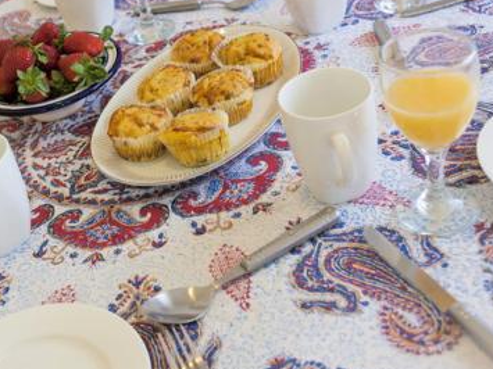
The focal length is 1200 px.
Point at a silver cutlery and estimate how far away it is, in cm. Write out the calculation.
Location: (253, 262)
Endpoints: (150, 319), (335, 214)
Size in the image = √((335 − 150)² + (319 − 214)²) = 213 px
Actual size ≈ 17.0 cm
Depth = focal length × actual size ÷ size in the image = 1200 × 17.0 ÷ 213 = 95.8 cm
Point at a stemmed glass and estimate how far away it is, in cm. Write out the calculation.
Location: (432, 115)
Endpoints: (427, 29), (439, 235)
Size in the image = √((439 − 427)² + (235 − 29)²) = 206 px
Actual size ≈ 16.4 cm
Depth = focal length × actual size ÷ size in the image = 1200 × 16.4 ÷ 206 = 95.5 cm
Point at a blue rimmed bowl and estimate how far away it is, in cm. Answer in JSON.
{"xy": [52, 104], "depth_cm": 118.8}
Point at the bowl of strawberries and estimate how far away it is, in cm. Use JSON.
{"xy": [46, 72], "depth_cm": 121.7}
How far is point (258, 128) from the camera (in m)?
1.12
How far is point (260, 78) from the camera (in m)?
1.18
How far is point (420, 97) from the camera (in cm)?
95.2
